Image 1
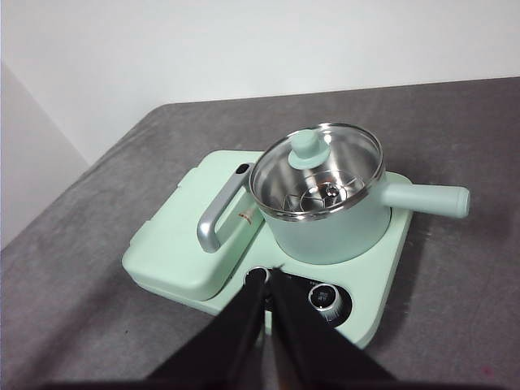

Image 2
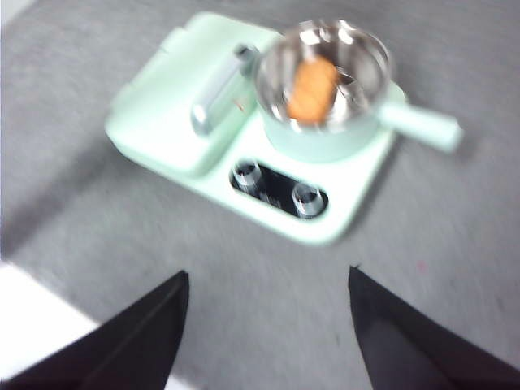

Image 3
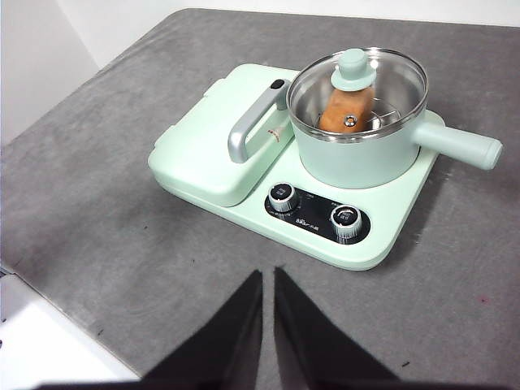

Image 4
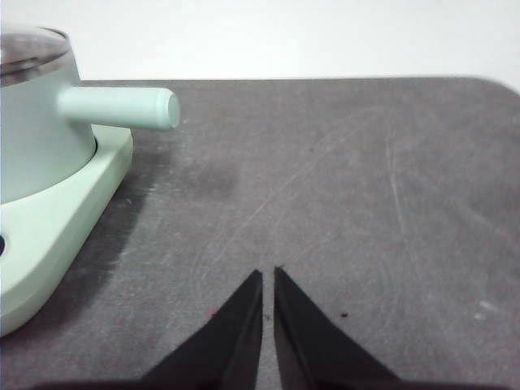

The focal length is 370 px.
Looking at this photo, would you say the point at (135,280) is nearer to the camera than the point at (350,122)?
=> yes
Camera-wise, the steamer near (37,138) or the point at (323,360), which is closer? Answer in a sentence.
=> Comparing how far the steamer near (37,138) and the point at (323,360) are from the camera, the nearer is the point at (323,360).
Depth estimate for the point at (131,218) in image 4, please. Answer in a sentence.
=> Looking through the camera, the point at (131,218) in image 4 is about 33.6 centimetres away.
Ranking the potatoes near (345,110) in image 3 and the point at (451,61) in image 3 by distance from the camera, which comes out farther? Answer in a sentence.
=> Ranking the potatoes near (345,110) in image 3 and the point at (451,61) in image 3 by depth, the farther comes out as the point at (451,61) in image 3.
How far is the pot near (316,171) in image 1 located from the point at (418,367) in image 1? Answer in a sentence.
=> The segment joining the pot near (316,171) in image 1 and the point at (418,367) in image 1 has a length of 22.7 centimetres.
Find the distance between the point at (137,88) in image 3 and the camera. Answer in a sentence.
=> In camera coordinates, the point at (137,88) in image 3 has a depth of 81.8 centimetres.
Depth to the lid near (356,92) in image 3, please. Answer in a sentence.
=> The range from the camera to the lid near (356,92) in image 3 is 41.5 centimetres.
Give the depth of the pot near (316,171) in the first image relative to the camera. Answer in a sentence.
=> The distance between the camera and the pot near (316,171) in the first image comes out to 41.8 centimetres.
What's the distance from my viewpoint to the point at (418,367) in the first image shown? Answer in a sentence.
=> By my estimate, the point at (418,367) in the first image shown is 36.8 centimetres from the camera.
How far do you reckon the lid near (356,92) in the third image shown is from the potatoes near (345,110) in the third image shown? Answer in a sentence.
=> The lid near (356,92) in the third image shown and the potatoes near (345,110) in the third image shown are 2.2 centimetres apart.
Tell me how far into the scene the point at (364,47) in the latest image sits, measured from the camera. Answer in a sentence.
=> Measured from the camera, the point at (364,47) in the latest image is 66.2 centimetres away.
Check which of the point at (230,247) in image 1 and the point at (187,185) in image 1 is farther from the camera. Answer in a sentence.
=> Depth comparison of the point at (230,247) in image 1 and the point at (187,185) in image 1: the farther is the point at (187,185) in image 1.
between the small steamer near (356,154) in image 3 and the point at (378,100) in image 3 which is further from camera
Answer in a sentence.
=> Out of the small steamer near (356,154) in image 3 and the point at (378,100) in image 3, the one further from the camera is the point at (378,100) in image 3.
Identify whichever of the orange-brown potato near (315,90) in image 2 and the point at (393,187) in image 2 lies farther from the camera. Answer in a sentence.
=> Between the orange-brown potato near (315,90) in image 2 and the point at (393,187) in image 2, the greater distance from the camera belongs to the point at (393,187) in image 2.
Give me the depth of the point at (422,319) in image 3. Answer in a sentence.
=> The point at (422,319) in image 3 lies at roughly 38.6 centimetres from the camera.
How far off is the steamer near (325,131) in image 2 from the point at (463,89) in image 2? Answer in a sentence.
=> A straight line from the point at (463,89) in image 2 to the steamer near (325,131) in image 2 would be 28.7 centimetres long.
